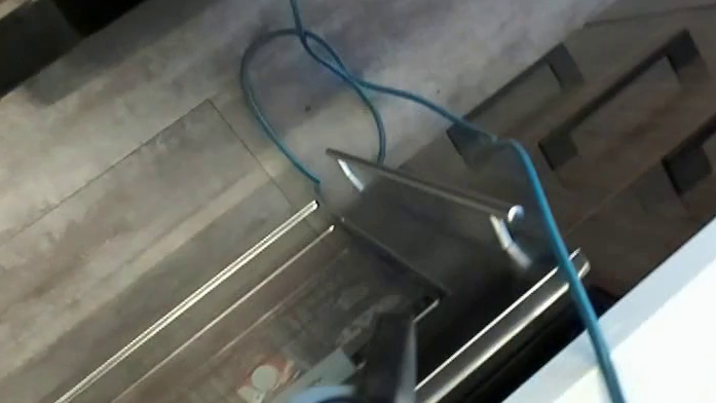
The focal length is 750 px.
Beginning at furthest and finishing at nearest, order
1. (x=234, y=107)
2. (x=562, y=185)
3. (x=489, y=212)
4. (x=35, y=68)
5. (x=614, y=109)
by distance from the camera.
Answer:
(x=234, y=107)
(x=35, y=68)
(x=614, y=109)
(x=562, y=185)
(x=489, y=212)

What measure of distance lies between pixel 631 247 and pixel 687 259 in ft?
0.28

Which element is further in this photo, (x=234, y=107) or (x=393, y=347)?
(x=234, y=107)

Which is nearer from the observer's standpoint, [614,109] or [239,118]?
[614,109]

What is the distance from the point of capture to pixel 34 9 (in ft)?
3.42

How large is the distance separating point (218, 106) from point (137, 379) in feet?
1.37

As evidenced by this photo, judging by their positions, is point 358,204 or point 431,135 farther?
point 431,135

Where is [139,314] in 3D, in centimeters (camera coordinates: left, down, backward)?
(32.8, 17.4, -120.3)

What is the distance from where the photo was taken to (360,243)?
101.3 centimetres

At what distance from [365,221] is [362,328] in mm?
143

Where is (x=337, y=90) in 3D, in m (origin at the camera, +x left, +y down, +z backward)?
(0.028, -0.173, -1.228)

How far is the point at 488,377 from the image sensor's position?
0.47 metres

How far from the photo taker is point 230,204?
121.4 centimetres

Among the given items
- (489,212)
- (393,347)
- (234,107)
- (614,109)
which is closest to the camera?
(393,347)

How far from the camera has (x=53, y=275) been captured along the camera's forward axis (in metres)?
1.17

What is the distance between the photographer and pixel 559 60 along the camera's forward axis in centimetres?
111.2

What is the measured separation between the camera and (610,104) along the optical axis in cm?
83.8

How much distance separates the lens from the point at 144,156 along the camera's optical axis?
1.18 meters

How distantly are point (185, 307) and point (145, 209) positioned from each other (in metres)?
0.16

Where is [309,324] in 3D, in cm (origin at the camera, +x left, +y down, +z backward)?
(5.9, 15.5, -96.0)

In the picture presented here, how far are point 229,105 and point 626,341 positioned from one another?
2.831 feet

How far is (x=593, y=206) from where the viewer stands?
2.121 ft

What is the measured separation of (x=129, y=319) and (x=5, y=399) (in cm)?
20.4
